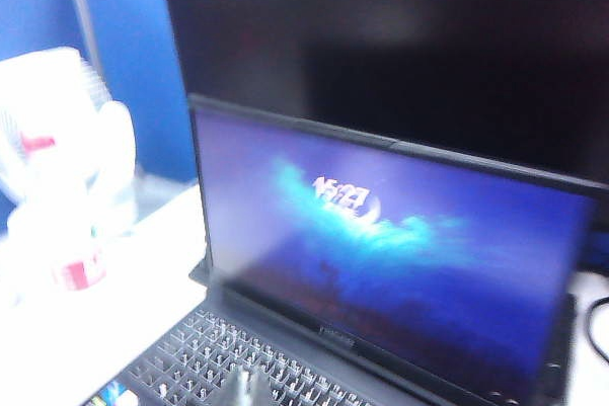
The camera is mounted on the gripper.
Which would be closer to the fingertips, the keyboard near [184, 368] or the laptop?
Answer: the laptop
